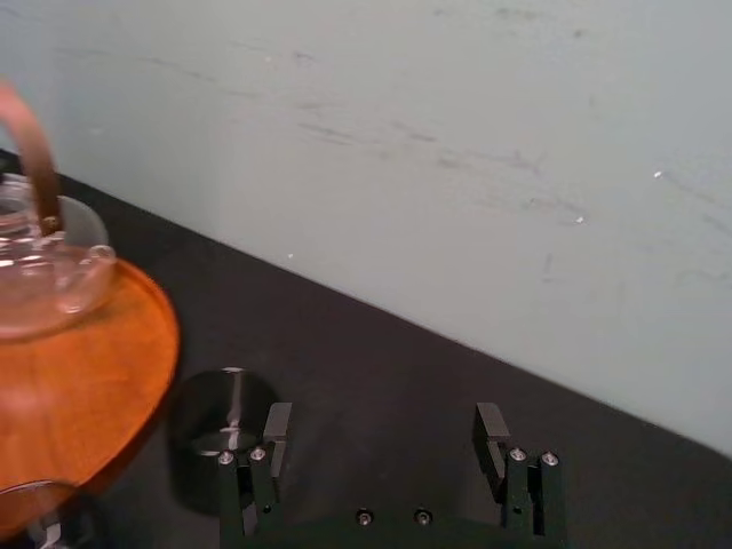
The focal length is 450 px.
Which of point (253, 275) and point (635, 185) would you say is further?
point (253, 275)

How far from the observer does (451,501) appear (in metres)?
0.30

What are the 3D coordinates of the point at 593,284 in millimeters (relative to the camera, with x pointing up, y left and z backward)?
(-2, -182, -363)

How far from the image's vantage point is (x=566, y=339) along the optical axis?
0.40m

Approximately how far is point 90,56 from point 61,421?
418mm

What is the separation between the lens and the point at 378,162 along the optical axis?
1.321 ft

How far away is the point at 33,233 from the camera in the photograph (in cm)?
32.4

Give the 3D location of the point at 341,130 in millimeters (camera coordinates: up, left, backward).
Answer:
(136, 24, -405)

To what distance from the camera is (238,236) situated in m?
0.53

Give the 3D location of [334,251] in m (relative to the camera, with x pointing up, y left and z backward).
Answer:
(0.032, 0.036, -0.474)

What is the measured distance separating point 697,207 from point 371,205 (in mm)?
254

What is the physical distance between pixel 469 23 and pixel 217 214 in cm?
34.0

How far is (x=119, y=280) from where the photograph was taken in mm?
437

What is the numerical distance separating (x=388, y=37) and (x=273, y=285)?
26.5 cm

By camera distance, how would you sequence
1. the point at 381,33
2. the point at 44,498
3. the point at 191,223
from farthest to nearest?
the point at 191,223
the point at 381,33
the point at 44,498

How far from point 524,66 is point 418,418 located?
0.28 meters

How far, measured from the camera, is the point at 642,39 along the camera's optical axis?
28.4cm

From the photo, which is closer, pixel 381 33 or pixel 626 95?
pixel 626 95

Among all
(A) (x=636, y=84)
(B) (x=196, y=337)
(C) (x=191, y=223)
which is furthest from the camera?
(C) (x=191, y=223)

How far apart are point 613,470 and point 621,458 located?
0.059ft

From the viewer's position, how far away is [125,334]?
378 millimetres

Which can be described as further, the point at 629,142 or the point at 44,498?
the point at 629,142

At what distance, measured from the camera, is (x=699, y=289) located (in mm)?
330
